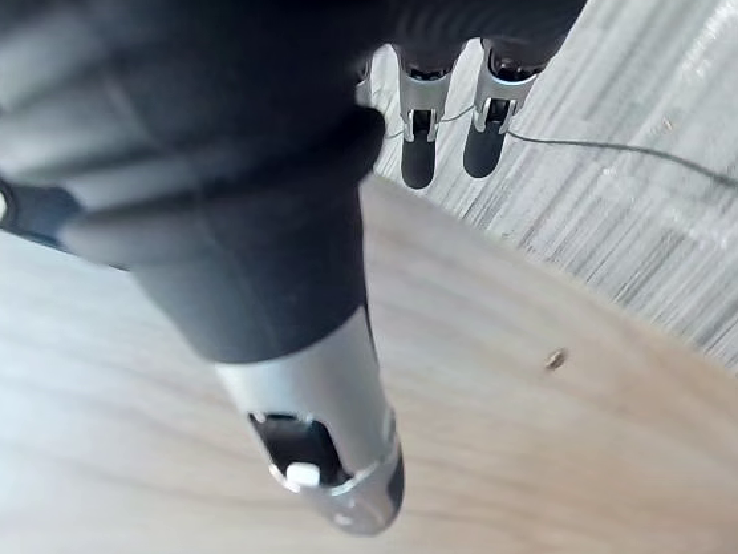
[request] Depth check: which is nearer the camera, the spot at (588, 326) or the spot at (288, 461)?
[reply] The spot at (288, 461)
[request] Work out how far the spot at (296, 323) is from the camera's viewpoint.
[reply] ~6.3 cm
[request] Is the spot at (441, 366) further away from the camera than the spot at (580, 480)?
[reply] No
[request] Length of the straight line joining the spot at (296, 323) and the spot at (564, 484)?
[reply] ~19.3 cm
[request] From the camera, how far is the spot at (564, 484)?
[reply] ~19.4 cm
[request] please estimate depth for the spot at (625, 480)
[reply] ~21.0 cm
